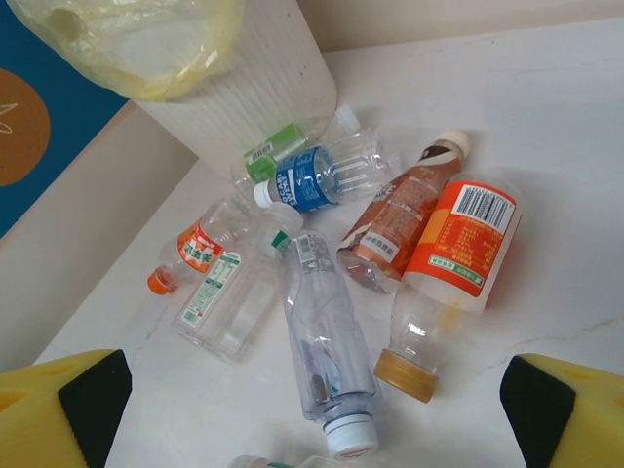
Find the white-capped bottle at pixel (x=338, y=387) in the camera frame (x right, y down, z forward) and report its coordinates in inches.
[0.8, 4.1, 10.1]
